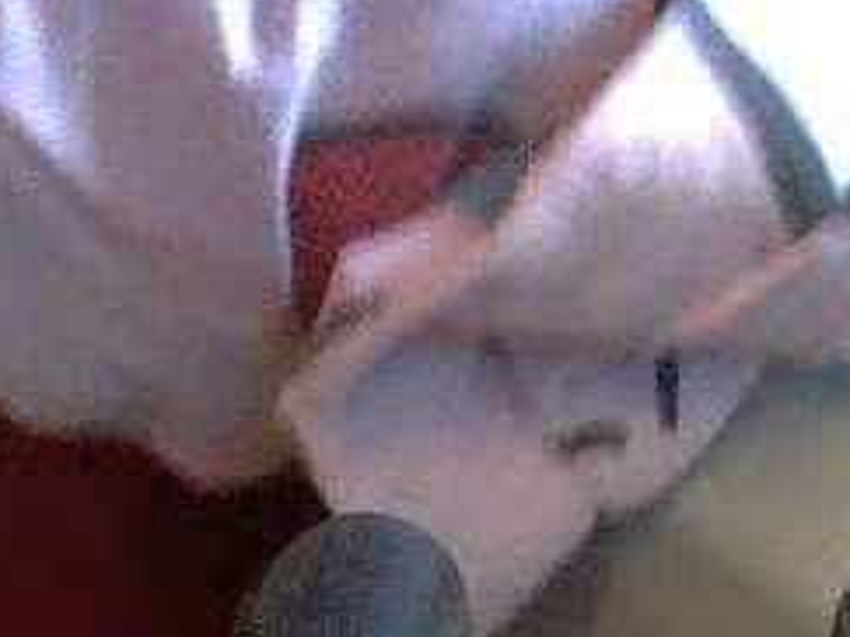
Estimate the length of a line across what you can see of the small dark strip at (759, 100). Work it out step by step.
Physical size ≈ 3.5 cm
Edges: (719, 21), (819, 217)
Apparent size = sqrt((819 - 719)^2 + (217 - 21)^2) = 220 px
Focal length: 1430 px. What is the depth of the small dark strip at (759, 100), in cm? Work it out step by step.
Depth = focal length * physical size / apparent size = 1430 * 3.5 / 220 = 22.8 cm
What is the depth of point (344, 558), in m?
0.097
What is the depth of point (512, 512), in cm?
27.6
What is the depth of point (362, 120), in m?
0.249
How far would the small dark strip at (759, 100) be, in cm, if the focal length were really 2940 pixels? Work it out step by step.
Depth = focal length * physical size / apparent size = 2940 * 3.5 / 220 = 46.8 cm
